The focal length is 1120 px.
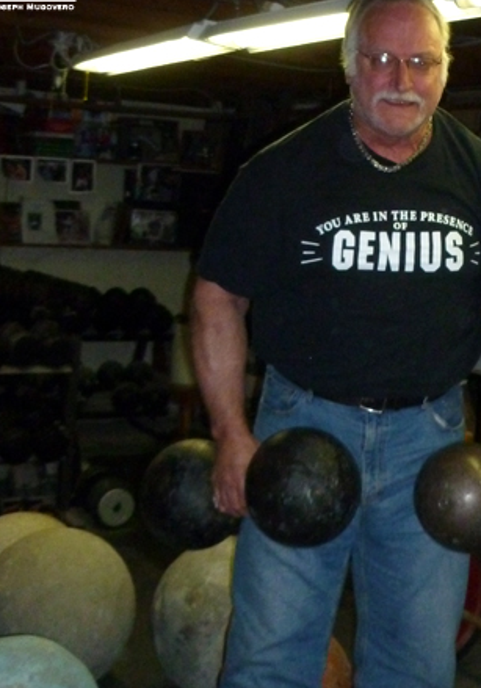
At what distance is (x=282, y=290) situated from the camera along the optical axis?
6.20 feet

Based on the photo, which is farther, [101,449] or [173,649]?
[101,449]

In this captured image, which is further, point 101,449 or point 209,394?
point 101,449

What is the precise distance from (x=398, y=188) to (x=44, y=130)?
18.6ft

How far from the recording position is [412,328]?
1.85 m

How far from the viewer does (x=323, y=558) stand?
188 cm

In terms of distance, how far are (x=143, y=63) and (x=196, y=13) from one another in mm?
639

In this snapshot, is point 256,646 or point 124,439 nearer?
point 256,646

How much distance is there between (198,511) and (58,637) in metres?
1.31

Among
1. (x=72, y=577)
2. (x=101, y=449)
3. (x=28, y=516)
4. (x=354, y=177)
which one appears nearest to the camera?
(x=354, y=177)

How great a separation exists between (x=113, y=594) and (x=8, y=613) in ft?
1.00

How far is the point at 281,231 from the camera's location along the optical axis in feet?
6.08

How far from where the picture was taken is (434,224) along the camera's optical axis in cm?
183

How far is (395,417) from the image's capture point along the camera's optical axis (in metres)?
1.89

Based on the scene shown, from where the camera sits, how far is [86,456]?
6782 mm

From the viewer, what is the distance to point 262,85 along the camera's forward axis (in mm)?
6372

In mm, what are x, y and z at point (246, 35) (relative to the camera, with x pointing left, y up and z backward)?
(-20, 989, -3603)

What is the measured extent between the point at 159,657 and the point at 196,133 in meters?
4.95

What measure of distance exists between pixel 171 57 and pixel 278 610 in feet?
10.1

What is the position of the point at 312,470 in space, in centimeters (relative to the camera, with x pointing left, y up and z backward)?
(-11, -20, -176)

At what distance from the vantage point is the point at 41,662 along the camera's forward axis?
2.62m

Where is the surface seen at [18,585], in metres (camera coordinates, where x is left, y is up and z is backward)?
(0.65, -0.70, -3.25)

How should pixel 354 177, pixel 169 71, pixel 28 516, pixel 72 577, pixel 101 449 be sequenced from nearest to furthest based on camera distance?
1. pixel 354 177
2. pixel 72 577
3. pixel 28 516
4. pixel 169 71
5. pixel 101 449
